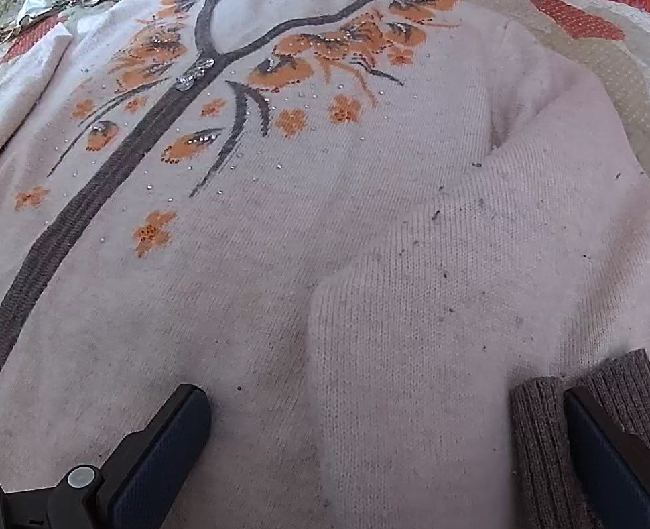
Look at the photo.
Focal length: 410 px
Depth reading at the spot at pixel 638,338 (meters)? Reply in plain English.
Approximately 0.101 m.
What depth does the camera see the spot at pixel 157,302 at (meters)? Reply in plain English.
0.124 m from the camera.
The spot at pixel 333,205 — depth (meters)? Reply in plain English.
The depth is 0.141 m.
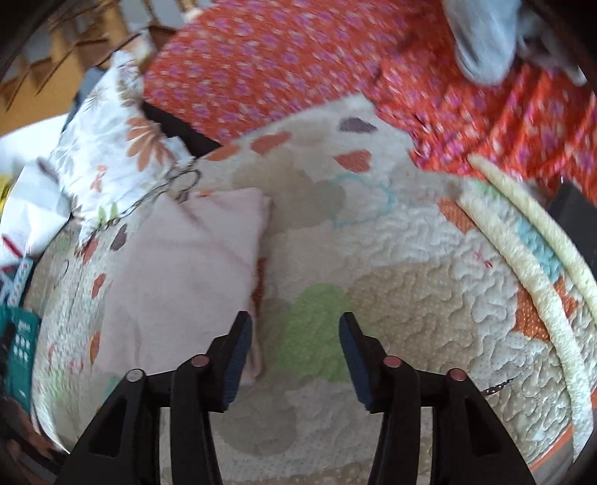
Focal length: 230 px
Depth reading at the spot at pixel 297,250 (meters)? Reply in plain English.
Approximately 0.248 m.
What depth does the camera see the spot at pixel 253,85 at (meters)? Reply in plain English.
0.416 m from the camera.
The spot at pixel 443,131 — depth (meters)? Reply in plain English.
The depth is 0.269 m.
